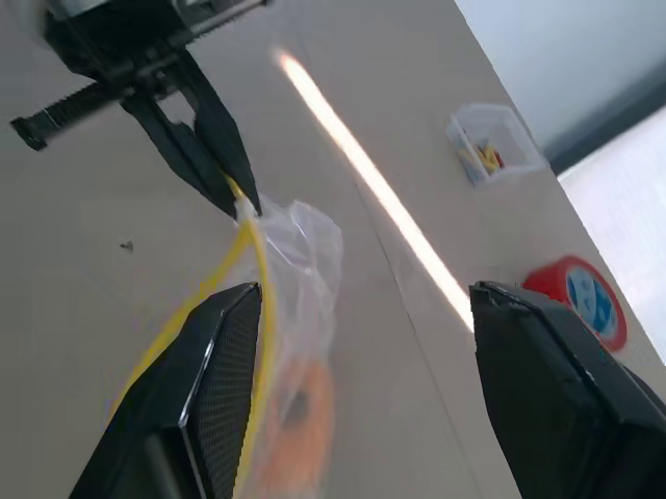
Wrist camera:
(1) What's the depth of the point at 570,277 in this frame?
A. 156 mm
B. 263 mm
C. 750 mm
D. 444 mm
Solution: D. 444 mm
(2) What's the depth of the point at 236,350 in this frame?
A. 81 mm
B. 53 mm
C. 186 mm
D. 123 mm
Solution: A. 81 mm
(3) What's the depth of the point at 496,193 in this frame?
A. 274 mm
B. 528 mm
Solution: B. 528 mm
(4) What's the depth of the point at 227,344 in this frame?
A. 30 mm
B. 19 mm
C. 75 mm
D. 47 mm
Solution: C. 75 mm
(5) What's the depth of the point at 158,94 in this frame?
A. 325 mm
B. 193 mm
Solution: B. 193 mm
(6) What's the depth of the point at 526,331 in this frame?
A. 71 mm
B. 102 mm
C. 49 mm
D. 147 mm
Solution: A. 71 mm
